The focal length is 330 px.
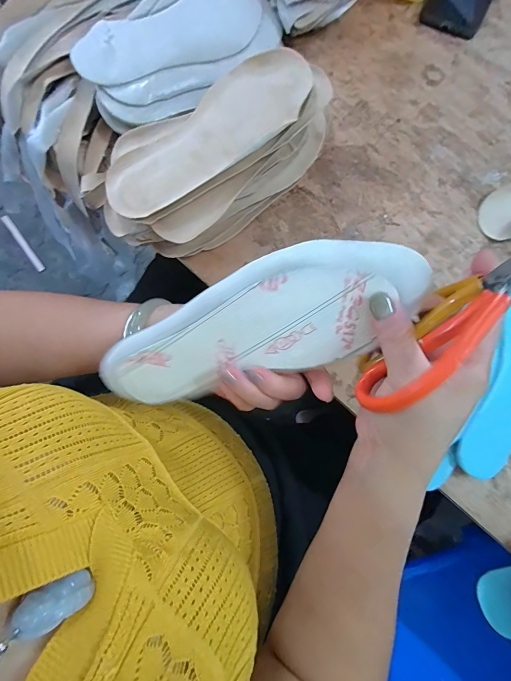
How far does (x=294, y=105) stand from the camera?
0.33 m

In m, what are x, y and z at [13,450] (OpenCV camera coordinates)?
(-0.139, 0.063, 0.189)

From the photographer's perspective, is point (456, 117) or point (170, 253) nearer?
point (170, 253)

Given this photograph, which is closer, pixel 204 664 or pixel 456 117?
pixel 204 664

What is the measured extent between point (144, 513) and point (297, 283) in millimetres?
180

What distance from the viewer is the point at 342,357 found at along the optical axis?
239 mm

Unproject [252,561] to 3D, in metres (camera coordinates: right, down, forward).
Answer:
(-0.003, 0.213, 0.317)

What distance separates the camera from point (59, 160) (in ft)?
1.31

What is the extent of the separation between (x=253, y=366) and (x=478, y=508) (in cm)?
27.1

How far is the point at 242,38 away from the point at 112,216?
0.28 meters

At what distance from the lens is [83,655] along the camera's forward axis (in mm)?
149

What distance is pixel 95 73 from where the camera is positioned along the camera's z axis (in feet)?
1.19

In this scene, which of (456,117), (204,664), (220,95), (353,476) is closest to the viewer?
(204,664)

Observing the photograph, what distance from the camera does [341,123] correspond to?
1.352 ft

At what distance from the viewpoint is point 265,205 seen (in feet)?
1.23

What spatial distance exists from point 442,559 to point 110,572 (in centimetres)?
39.7

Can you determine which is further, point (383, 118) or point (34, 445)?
point (383, 118)

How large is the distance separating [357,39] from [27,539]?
0.63 m

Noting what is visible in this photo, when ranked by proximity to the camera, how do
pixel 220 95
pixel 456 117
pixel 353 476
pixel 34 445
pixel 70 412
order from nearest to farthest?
pixel 34 445 < pixel 70 412 < pixel 353 476 < pixel 220 95 < pixel 456 117

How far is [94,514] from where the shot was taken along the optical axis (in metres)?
0.19

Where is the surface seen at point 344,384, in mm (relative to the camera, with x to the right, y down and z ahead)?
(95, 46, 351)

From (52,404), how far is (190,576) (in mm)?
140

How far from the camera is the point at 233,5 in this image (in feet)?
1.32
